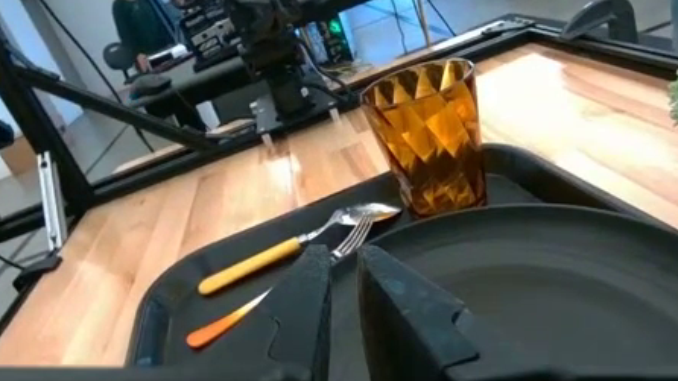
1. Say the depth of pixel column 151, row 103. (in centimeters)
113.0 cm
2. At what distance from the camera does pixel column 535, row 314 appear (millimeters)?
293 mm
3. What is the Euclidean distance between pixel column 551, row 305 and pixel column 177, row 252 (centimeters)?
37.9 cm
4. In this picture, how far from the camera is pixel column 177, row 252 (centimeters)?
52.8 cm
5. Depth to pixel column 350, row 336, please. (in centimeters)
32.0 cm
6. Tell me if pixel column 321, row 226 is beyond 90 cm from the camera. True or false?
false
